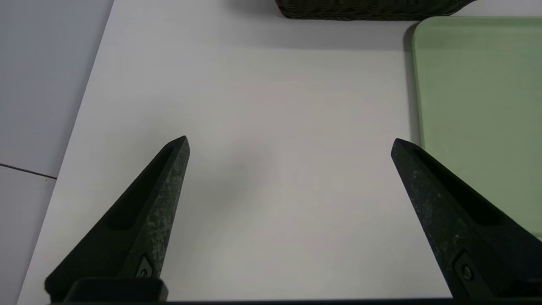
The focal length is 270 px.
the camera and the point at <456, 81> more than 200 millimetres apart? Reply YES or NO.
YES.
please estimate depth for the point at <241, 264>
Approximately 284 millimetres.
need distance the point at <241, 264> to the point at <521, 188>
Approximately 306 millimetres.
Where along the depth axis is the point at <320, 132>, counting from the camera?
Approximately 323 millimetres.
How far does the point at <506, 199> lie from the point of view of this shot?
Approximately 283 millimetres.
